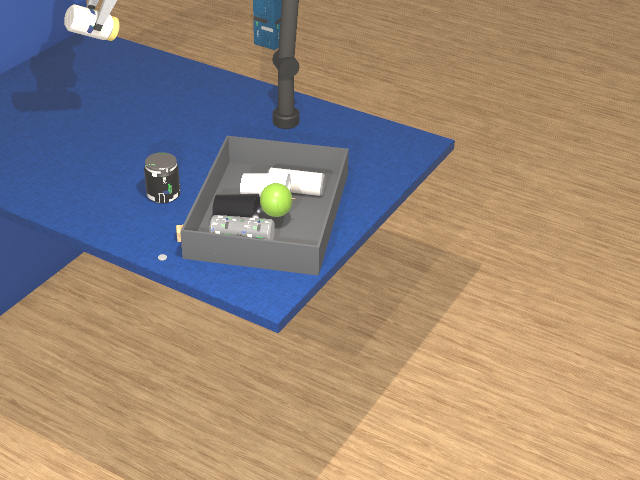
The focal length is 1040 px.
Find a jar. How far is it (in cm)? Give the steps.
Pixel: (87, 22)
Opposite edges: (65, 16), (118, 30)
Size in the image = √((118 - 65)² + (30 - 16)²) = 55 px
True size ≈ 12.2 cm
Depth = focal length · true size / size in the image = 1040 · 12.2 / 55 = 230.7 cm
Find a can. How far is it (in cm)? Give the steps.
Pixel: (243, 226)
Opposite edges: (210, 223), (274, 230)
Size in the image = √((274 - 210)² + (230 - 223)²) = 64 px
True size ≈ 14.1 cm
Depth = focal length · true size / size in the image = 1040 · 14.1 / 64 = 229.1 cm
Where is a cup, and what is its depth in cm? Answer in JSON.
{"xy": [237, 205], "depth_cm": 229.0}
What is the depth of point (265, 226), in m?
2.214
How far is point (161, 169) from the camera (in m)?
2.359
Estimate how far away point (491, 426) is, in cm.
290.6
